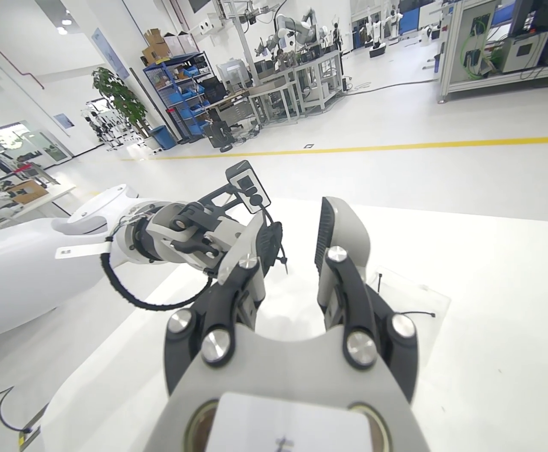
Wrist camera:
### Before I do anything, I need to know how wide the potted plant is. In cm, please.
53 cm.

